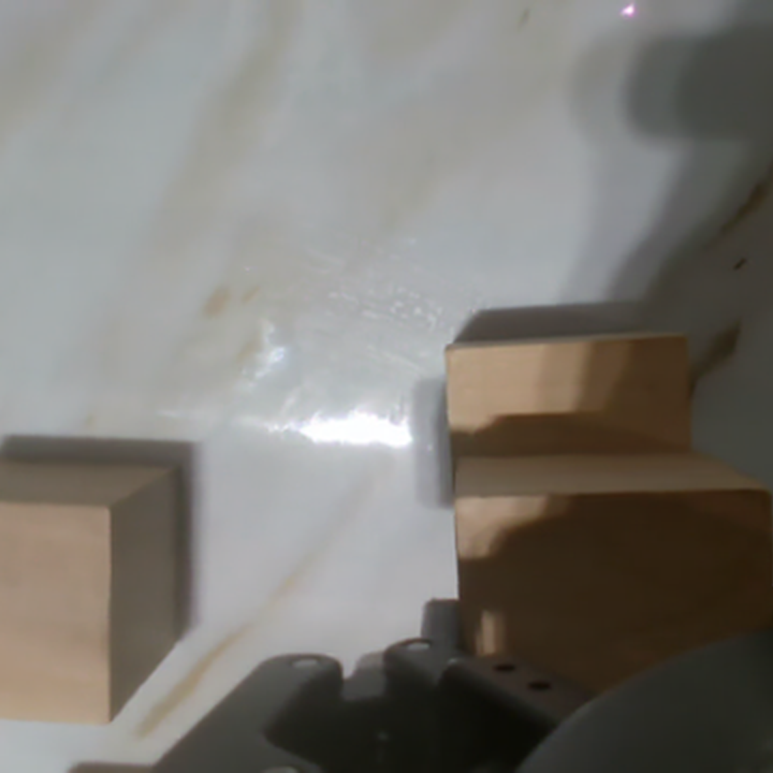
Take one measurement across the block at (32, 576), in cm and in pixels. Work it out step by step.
True size ~ 7.5 cm
Endpoints: (32, 462), (32, 718)
Size in pixels = 718 - 462 = 256 px
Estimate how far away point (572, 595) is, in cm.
17.9
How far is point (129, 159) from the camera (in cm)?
29.8
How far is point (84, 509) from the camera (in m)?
0.251
